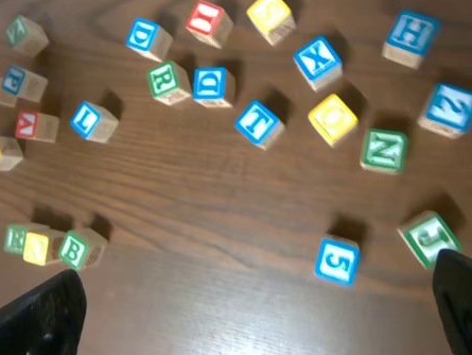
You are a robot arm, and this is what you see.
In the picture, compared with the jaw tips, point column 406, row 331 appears lower.
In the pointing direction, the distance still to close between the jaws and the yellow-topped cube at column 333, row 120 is 20.1 cm.
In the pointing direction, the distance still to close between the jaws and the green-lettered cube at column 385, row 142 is 18.2 cm.
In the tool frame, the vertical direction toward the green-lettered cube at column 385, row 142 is down.
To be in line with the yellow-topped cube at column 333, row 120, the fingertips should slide 7.0 cm to the right.
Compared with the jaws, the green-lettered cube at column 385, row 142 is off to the right.
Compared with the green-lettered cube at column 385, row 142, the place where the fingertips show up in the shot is lower.
